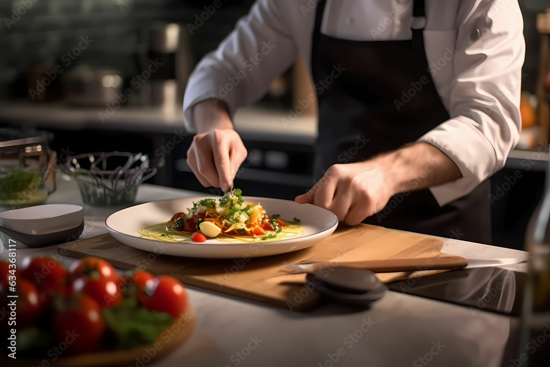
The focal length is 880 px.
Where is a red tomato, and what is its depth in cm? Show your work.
Location: (78, 323)
Endpoints: (70, 296), (88, 351)
Size in the image = sqrt((88 - 70)**2 + (351 - 296)**2) = 58 px
Actual size ~ 5.5 cm
Distance from the camera = focal length * actual size / size in the image = 880 * 5.5 / 58 = 83.4 cm
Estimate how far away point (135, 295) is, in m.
0.886
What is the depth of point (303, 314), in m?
0.964
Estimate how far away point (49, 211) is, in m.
1.193
